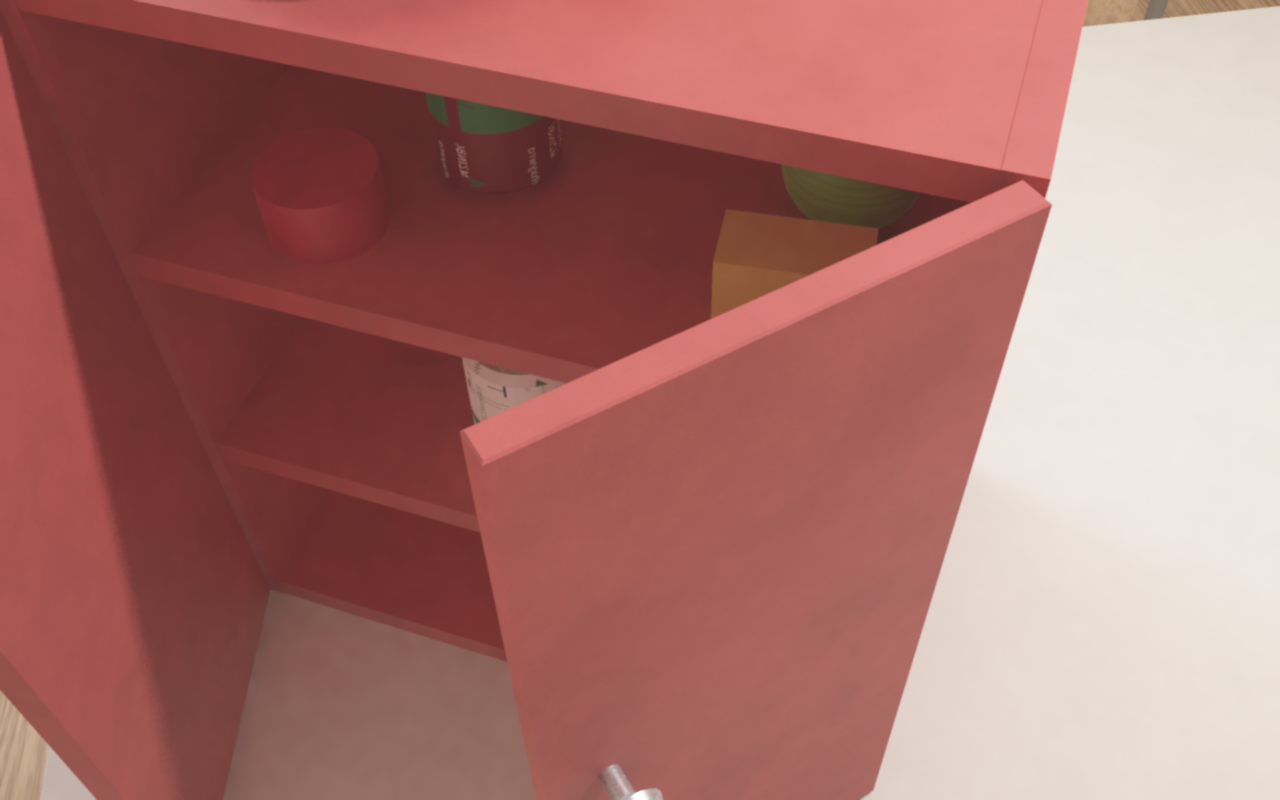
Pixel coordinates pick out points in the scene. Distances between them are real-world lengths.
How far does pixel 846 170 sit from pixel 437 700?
500 millimetres

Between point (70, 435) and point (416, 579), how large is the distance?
31.2 centimetres

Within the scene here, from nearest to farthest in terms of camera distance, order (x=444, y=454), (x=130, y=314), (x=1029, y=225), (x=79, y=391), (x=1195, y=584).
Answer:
(x=1029, y=225), (x=79, y=391), (x=130, y=314), (x=444, y=454), (x=1195, y=584)

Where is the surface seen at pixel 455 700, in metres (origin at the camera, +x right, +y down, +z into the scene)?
(-0.118, 0.191, 0.801)

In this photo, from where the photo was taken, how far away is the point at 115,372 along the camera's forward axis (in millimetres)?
614

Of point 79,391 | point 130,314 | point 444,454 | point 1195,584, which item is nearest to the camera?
point 79,391

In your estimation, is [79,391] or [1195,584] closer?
[79,391]

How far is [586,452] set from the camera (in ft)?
1.178

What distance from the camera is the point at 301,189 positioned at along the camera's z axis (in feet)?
1.926

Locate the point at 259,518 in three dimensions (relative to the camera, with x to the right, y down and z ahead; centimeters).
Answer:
(-24.2, 7.5, 79.9)

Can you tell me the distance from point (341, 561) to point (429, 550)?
5.9cm

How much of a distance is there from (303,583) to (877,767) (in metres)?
0.390

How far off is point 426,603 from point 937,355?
491 mm

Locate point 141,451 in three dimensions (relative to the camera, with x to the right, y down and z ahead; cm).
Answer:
(-25.5, 2.6, 64.4)

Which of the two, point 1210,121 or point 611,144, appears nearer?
point 611,144

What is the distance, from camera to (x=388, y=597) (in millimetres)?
833

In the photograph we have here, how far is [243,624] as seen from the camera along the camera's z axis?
31.43 inches

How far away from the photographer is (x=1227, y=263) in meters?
1.041

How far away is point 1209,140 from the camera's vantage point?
1.143 m

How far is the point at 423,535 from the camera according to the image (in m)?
0.864

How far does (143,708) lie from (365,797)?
168mm

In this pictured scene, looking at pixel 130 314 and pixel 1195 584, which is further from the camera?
pixel 1195 584

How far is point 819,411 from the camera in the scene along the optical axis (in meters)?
0.413
